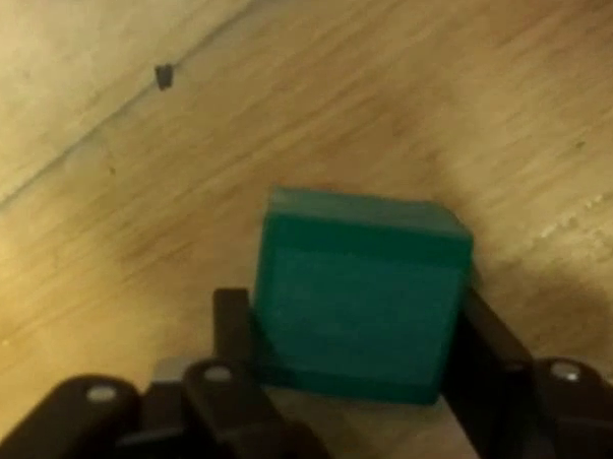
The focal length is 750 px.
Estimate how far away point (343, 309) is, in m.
0.151
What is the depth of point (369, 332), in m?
0.151
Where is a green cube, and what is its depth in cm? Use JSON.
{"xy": [360, 299], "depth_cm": 15.0}
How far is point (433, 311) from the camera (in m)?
0.149
